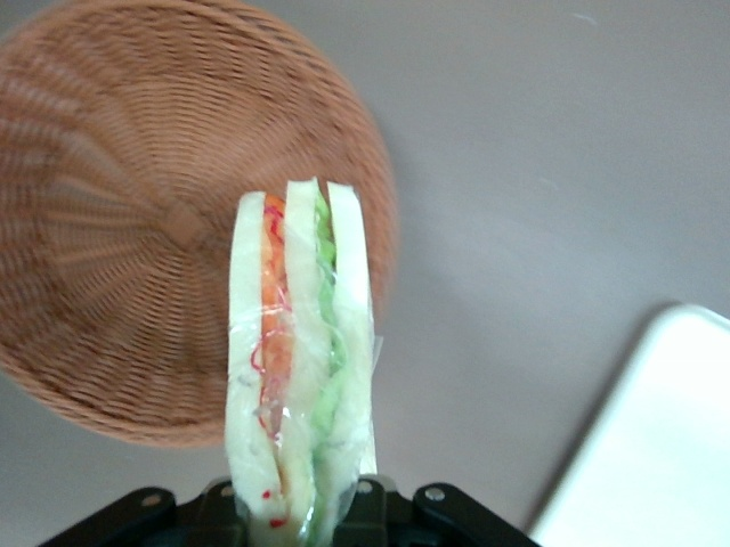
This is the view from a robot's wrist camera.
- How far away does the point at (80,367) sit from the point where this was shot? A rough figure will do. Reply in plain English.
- That's 31 centimetres.
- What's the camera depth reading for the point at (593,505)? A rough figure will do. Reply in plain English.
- Close to 36 centimetres.
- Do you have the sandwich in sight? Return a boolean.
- True
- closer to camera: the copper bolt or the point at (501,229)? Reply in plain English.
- There isn't a copper bolt in this view.
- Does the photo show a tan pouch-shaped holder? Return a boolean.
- False
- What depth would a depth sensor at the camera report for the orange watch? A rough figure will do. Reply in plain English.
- I can't see the orange watch here.
